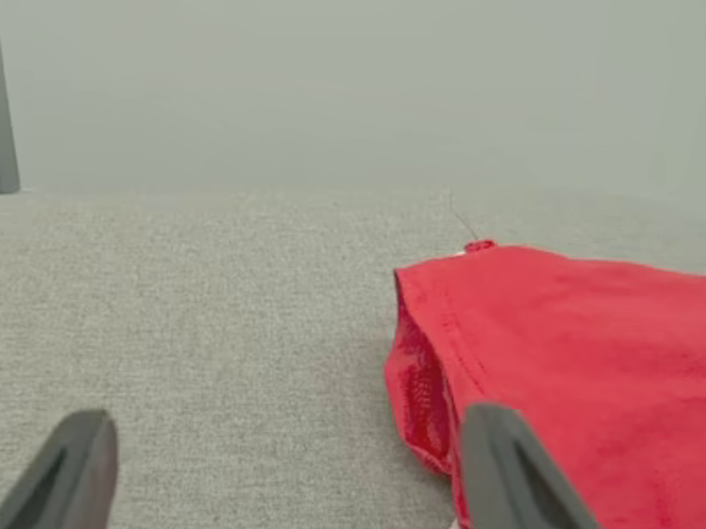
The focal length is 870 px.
Operator: Is pixel (606, 334) farther from the camera than pixel (200, 29)?
Robot: No
Operator: Distance from pixel (140, 245) to pixel (165, 432) (mm)? A rough figure will do.
Robot: 155 millimeters
Operator: Which one is closer up, pixel (140, 245) or pixel (165, 432)?
Robot: Pixel (165, 432)
Operator: Pixel (124, 30) and pixel (502, 473): which is further from the camera?
Robot: Pixel (124, 30)
Operator: What's the depth to pixel (76, 205) (mm)? A rough figure will do.
Robot: 487 millimeters
